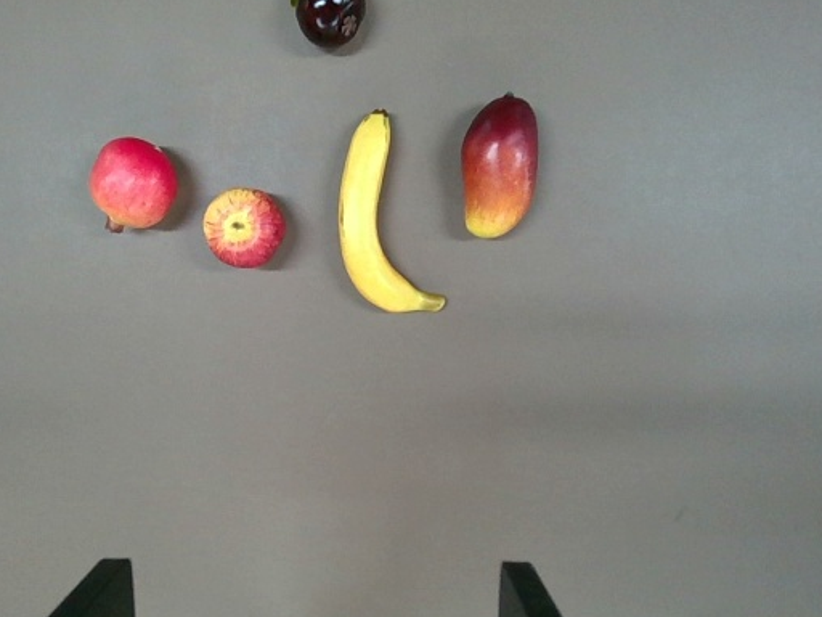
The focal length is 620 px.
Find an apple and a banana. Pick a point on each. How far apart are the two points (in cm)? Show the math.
Apple: at (244, 222), depth ≈ 55.1 cm
Banana: at (376, 280), depth ≈ 58.0 cm
Gap in the image plane ≈ 12.7 cm
Depth gap = 58.0 - 55.1 = 2.9 cm
Straight-line distance = sqrt(gap in the image plane^2 + depth gap^2) = sqrt(12.7^2 + 2.9^2) = 13.0 cm
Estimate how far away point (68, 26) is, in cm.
58.6
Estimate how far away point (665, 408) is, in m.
0.624
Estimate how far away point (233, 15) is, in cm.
57.5
